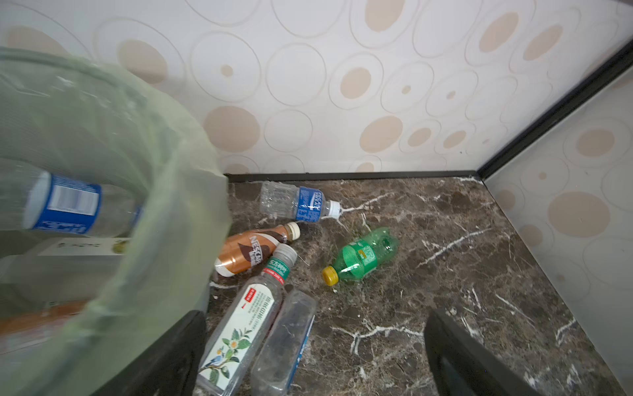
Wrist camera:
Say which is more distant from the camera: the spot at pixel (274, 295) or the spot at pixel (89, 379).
the spot at pixel (274, 295)
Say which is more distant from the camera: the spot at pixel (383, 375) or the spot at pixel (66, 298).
the spot at pixel (383, 375)
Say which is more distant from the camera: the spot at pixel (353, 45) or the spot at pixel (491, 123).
the spot at pixel (491, 123)
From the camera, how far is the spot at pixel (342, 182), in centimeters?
55.4 centimeters
